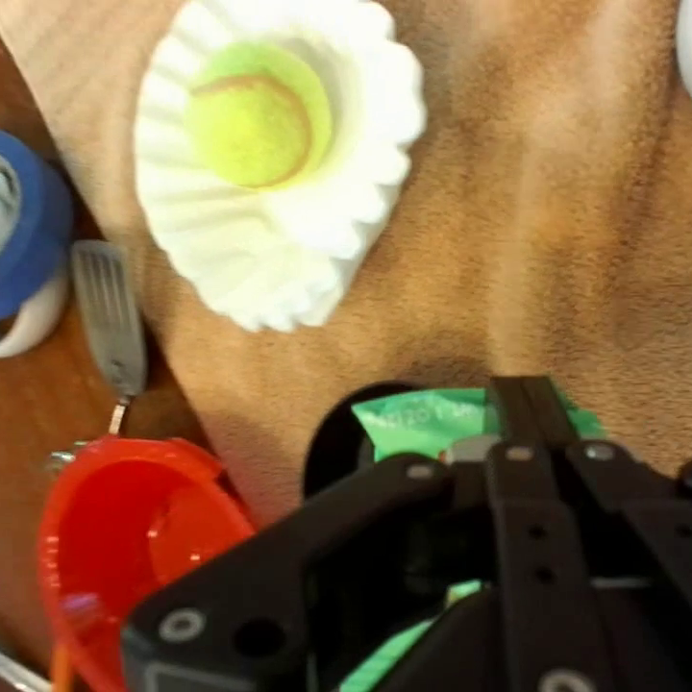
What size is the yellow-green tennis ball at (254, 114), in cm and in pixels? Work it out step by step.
True size: about 6.3 cm
Endpoints: (190, 97), (331, 136)
Size in the image = sqrt((331 - 190)^2 + (136 - 97)^2) = 146 px
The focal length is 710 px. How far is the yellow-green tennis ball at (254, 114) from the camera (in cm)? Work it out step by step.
Distance = focal length * true size / size in the image = 710 * 6.3 / 146 = 30.6 cm
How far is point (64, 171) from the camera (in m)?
0.41
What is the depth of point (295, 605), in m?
0.09
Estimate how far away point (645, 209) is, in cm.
29.5
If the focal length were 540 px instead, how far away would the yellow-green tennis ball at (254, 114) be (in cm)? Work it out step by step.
Distance = focal length * true size / size in the image = 540 * 6.3 / 146 = 23.3 cm
